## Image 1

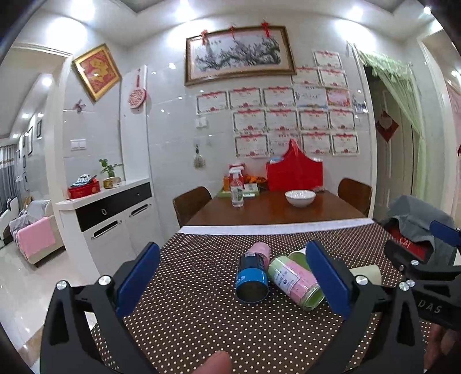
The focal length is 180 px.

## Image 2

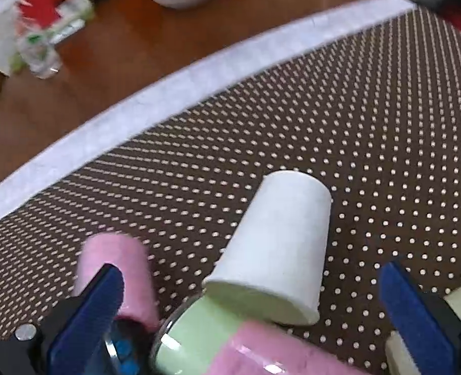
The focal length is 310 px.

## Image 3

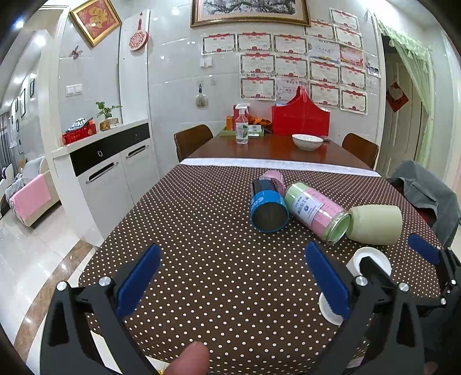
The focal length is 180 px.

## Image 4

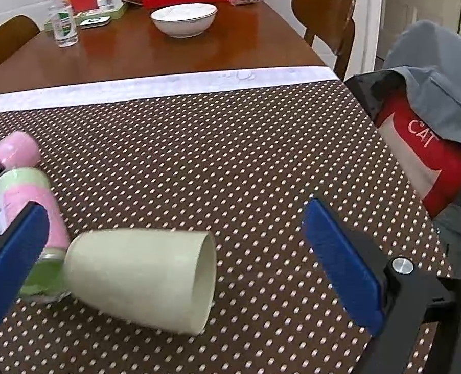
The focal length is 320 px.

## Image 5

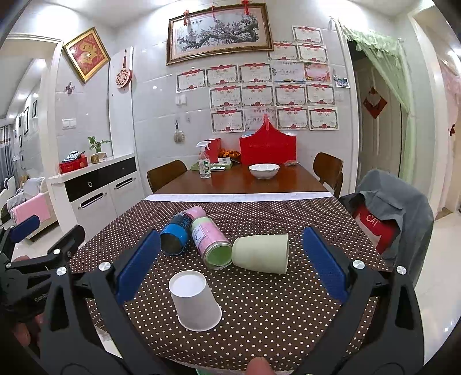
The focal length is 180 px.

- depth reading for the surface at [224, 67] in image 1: 1.3 m
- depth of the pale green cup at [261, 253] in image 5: 0.3 m
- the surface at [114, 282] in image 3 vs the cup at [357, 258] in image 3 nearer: the surface at [114, 282] in image 3
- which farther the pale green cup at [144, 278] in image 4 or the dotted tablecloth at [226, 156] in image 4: the dotted tablecloth
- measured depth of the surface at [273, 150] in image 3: 0.8 m
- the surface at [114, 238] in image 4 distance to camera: 0.2 m
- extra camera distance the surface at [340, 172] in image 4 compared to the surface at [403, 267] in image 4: 0.3 m
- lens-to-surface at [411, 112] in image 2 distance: 0.3 m
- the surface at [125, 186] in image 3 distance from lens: 1.2 m
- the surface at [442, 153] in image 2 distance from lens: 0.2 m
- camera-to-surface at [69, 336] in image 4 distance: 0.2 m
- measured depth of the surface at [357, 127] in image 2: 0.3 m
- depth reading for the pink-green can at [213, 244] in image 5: 0.3 m
